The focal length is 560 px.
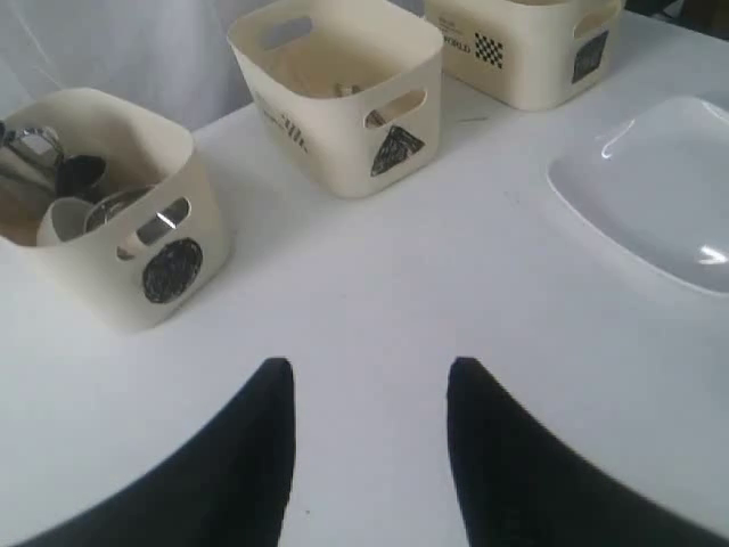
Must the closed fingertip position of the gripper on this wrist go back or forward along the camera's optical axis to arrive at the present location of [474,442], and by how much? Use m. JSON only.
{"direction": "back", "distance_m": 0.024}

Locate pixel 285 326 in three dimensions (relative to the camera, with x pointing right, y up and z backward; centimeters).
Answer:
(-7.3, -7.4, -53.1)

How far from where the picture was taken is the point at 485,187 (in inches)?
24.65

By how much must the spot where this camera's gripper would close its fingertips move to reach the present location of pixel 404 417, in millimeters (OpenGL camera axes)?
(32, -103, -328)

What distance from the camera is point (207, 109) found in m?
0.85

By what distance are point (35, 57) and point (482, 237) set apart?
578mm

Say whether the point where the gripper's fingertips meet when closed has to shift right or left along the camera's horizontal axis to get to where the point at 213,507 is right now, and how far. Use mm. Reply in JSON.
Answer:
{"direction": "left", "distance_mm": 19}

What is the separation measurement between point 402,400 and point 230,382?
0.504ft

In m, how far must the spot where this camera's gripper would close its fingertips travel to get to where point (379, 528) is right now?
0.32

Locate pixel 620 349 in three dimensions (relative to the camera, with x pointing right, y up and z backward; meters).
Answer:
(0.210, -0.083, -0.462)

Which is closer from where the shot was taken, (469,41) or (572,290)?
(572,290)

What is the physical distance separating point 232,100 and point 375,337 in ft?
1.69

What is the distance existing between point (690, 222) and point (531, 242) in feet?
0.48

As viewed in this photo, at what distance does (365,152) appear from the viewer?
587 mm

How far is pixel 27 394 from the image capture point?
51.7 cm

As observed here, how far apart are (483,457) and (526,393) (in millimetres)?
383

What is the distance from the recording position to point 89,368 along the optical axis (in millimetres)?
529

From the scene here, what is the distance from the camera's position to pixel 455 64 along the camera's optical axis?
2.492 feet

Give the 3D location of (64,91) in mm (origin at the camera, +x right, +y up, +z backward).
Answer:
(-322, 169, -613)

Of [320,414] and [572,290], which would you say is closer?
[320,414]

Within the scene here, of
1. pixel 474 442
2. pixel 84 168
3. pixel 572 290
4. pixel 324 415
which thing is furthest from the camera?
pixel 84 168

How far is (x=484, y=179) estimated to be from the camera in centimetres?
63.7

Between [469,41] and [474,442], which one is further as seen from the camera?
[469,41]

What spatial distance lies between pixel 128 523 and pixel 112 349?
0.53 m

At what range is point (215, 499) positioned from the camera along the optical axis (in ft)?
0.23

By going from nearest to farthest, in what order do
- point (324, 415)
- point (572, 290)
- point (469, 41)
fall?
point (324, 415) < point (572, 290) < point (469, 41)

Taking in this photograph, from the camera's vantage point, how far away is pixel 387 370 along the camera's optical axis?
480 mm
